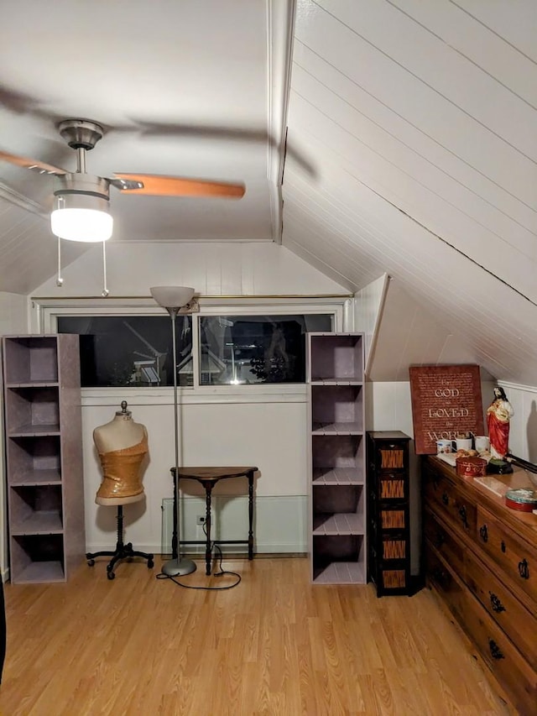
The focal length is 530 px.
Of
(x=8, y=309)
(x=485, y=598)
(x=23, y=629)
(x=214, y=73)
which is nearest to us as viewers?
(x=214, y=73)

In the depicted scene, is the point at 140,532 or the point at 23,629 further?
the point at 140,532

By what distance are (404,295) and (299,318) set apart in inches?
48.2

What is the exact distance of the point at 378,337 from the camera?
10.7ft

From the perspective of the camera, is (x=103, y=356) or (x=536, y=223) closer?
(x=536, y=223)

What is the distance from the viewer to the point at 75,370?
3.84m

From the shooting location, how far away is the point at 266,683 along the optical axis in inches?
98.1

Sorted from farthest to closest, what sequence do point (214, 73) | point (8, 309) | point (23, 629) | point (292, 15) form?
point (8, 309) → point (23, 629) → point (214, 73) → point (292, 15)

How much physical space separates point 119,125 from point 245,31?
746 mm

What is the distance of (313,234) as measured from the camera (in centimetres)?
308

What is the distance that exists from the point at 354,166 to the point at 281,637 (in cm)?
245

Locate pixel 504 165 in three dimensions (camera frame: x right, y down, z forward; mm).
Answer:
(548, -446, 1222)

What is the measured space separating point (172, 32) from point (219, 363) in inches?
114

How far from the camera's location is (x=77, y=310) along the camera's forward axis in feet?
13.2

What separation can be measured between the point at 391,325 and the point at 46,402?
256 centimetres

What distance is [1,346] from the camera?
11.6 feet

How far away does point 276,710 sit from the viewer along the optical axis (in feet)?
7.59

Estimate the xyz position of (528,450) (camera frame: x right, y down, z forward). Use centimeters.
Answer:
(149, 53, 303)

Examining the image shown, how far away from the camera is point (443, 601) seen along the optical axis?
10.3ft

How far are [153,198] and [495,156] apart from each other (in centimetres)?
201

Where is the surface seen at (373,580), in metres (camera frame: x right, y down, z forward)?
(0.70, 1.48, 3.50)

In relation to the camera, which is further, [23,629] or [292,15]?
[23,629]

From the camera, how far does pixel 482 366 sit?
3533 millimetres
